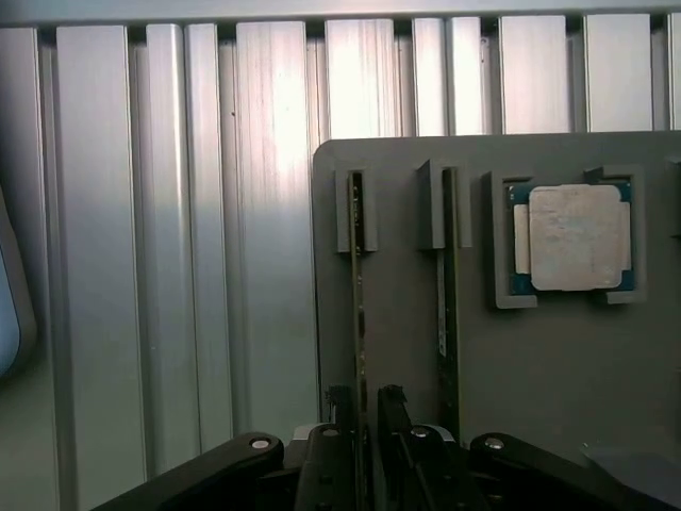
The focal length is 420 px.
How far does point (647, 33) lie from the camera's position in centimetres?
19.3

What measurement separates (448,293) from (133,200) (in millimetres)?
143

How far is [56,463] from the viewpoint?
186 mm

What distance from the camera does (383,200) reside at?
18.3cm

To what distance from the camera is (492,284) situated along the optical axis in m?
0.176

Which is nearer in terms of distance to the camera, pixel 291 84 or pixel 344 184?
pixel 344 184

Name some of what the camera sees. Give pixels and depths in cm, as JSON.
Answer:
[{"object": "ram", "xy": [359, 320], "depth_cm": 17.3}, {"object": "grey holder plate", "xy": [404, 341], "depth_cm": 18.2}, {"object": "square silver processor chip", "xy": [575, 237], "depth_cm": 17.0}]

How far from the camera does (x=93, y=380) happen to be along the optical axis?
187 mm

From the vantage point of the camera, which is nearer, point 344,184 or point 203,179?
point 344,184

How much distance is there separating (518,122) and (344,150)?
81 mm

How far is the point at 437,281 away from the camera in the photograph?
0.596ft

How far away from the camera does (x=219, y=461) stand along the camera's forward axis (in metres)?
0.086

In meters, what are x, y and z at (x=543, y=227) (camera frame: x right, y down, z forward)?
(0.083, -0.014, 0.170)

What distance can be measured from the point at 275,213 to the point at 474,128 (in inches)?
3.88

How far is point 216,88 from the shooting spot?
0.190 meters

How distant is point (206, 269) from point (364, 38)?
0.127 metres

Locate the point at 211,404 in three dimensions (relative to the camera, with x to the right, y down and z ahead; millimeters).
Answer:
(-58, 65, 189)
